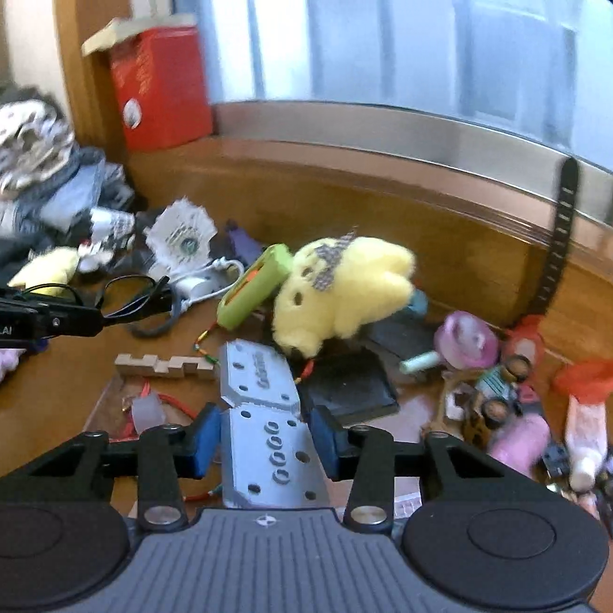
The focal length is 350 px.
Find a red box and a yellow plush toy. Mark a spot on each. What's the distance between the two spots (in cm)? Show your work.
Red box: pixel (157, 69), depth ≈ 36.8 cm
Yellow plush toy: pixel (345, 284), depth ≈ 20.9 cm
Gap across the image ≈ 38.4 cm
Depth gap = 36.8 - 20.9 = 15.9 cm
Distance = sqrt(gap across the image^2 + depth gap^2) = sqrt(38.4^2 + 15.9^2) = 41.6 cm
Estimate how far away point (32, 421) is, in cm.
22.1
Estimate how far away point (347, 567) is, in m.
0.044
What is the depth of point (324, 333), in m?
0.223
